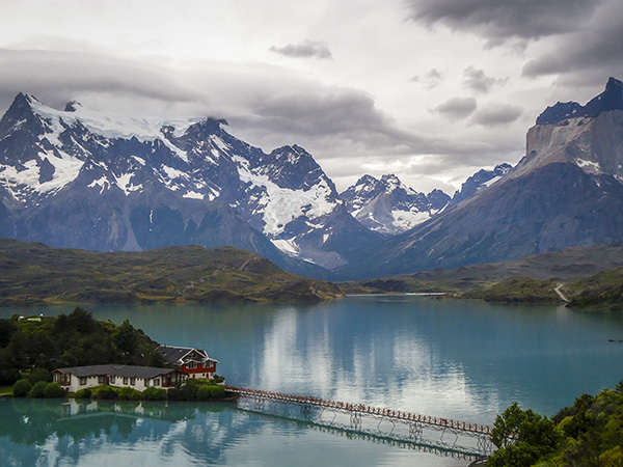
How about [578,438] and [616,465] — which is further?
[578,438]

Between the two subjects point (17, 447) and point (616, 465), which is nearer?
point (616, 465)

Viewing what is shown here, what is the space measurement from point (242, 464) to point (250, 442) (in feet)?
28.7

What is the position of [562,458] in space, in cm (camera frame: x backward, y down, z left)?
(-5159, 1722, -1921)

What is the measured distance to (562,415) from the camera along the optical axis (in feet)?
240

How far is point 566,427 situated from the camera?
6262cm

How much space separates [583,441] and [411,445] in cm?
3106

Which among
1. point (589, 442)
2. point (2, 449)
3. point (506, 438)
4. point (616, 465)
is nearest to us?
point (616, 465)

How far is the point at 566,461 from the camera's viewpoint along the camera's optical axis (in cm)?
4981

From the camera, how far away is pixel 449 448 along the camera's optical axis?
3056 inches

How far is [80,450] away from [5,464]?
321 inches

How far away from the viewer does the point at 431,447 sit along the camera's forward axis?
7819 centimetres

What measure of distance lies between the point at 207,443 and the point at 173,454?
4895 millimetres

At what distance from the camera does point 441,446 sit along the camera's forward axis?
78438 mm

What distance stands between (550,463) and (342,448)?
31851 mm

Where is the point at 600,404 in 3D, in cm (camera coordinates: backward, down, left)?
(-6519, 1653, -2798)

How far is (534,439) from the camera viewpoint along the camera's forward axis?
5934cm

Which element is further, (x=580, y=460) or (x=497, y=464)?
(x=497, y=464)

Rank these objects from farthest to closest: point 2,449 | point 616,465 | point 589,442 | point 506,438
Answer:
point 2,449 → point 506,438 → point 589,442 → point 616,465

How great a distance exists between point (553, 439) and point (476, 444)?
2119cm

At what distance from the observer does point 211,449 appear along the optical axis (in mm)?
76938

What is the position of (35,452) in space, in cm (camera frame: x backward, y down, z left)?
(-7738, 2523, 3167)

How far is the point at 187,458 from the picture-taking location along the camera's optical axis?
74.1 meters
